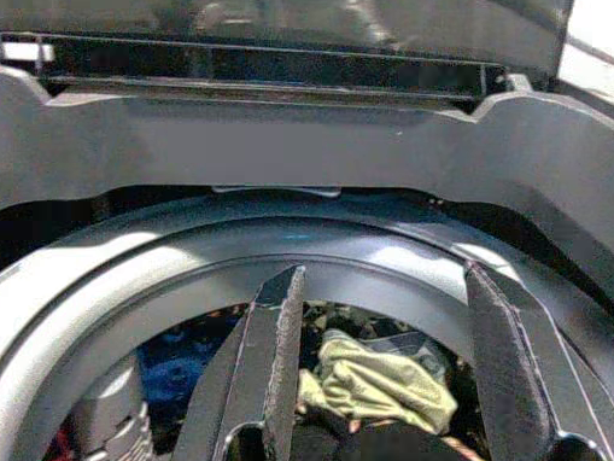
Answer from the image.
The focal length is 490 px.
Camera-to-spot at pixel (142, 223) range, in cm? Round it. Roughly 37 cm.
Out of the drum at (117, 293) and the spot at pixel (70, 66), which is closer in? The spot at pixel (70, 66).
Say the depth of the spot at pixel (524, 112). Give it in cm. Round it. Roughly 33 cm.
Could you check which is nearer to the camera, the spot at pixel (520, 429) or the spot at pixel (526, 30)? The spot at pixel (520, 429).
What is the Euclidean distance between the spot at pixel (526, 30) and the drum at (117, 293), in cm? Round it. Roughly 36 cm.
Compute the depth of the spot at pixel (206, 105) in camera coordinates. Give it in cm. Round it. Roughly 31 cm.
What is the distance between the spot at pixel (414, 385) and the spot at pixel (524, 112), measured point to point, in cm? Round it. Roughly 27 cm.
